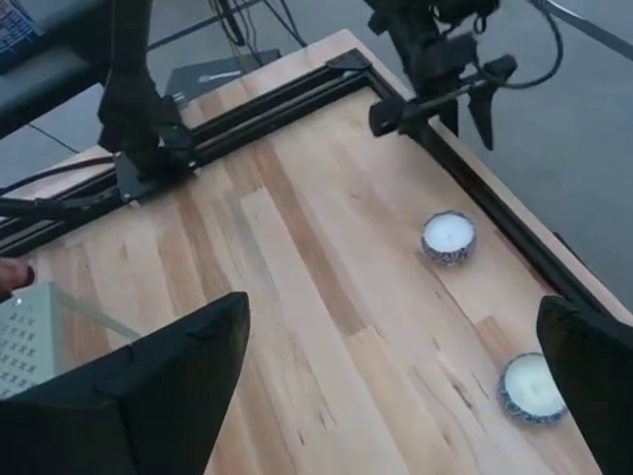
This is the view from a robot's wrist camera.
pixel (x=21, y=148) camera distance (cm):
87.4
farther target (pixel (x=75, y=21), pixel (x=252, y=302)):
pixel (x=75, y=21)
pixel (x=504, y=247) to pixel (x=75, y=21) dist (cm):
85.3
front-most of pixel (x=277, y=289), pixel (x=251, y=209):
pixel (x=277, y=289)
